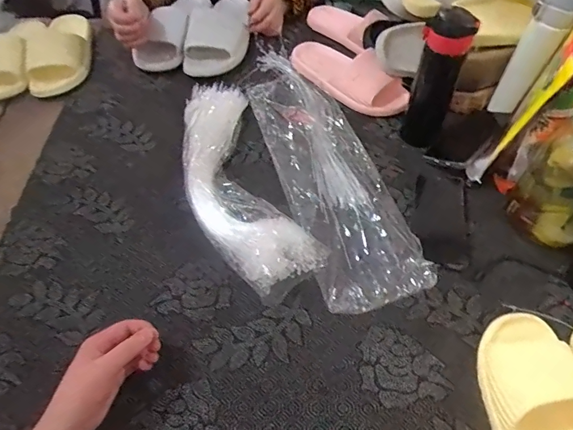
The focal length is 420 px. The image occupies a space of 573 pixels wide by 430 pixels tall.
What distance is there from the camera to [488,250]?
591 mm

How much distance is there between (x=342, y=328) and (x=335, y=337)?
0.015 m

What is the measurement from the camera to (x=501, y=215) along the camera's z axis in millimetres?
627

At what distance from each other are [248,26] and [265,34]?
0.204 feet

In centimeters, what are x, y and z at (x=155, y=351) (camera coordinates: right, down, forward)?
(-14.7, 15.3, 47.4)

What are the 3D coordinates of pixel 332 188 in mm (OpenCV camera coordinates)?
(71, -42, 659)

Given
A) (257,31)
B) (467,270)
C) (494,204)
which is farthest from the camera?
(257,31)

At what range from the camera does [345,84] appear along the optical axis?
0.763 metres

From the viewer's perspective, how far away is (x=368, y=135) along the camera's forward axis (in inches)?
28.62

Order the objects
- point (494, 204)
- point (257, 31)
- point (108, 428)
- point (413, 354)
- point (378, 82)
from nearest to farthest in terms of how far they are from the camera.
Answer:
point (108, 428), point (413, 354), point (494, 204), point (378, 82), point (257, 31)

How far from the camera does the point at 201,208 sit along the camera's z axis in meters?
0.609

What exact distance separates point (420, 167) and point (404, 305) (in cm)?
24.7

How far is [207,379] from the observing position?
1.630ft

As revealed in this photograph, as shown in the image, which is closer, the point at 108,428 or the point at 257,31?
the point at 108,428

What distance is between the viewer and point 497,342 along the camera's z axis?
0.500m

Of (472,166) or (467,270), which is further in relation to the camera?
(472,166)

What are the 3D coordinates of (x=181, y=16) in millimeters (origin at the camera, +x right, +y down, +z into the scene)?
(-207, -391, 833)

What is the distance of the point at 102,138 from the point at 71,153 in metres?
0.055

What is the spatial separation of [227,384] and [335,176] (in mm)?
345

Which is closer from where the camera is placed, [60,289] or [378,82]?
[60,289]

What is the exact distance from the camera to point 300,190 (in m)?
0.667

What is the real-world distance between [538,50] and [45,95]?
84.9cm

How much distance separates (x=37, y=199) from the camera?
0.656 m
